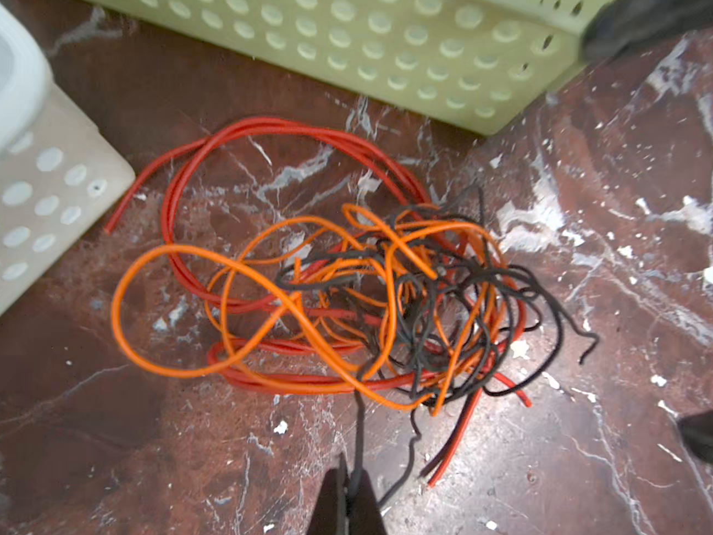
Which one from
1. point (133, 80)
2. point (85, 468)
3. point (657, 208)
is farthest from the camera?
point (657, 208)

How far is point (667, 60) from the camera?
0.231m

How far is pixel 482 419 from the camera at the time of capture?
0.189 metres

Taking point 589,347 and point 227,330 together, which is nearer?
point 227,330

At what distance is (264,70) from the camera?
195mm

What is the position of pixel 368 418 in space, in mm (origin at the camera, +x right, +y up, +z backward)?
(6, -70, -181)

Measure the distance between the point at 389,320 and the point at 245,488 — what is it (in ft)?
0.336

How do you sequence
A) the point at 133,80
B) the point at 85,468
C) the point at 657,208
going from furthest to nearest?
the point at 657,208
the point at 133,80
the point at 85,468

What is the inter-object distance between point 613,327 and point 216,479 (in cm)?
21.8

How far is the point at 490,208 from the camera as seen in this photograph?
20.3cm

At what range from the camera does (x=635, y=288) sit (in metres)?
0.209

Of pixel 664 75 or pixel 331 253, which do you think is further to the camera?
pixel 664 75

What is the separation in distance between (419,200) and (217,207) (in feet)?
0.338

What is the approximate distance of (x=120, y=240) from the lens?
0.574 ft

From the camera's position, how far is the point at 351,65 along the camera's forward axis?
0.176 meters

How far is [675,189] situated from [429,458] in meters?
0.202

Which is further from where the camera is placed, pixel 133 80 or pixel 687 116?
pixel 687 116

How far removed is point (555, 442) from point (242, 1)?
246 millimetres

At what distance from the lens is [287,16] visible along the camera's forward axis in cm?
15.7

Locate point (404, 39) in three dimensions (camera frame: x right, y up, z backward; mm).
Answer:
(19, 86, -153)

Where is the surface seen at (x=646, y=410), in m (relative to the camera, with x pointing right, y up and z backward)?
(0.157, -0.072, -0.201)

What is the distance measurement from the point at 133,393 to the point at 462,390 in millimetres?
151

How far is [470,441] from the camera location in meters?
0.186
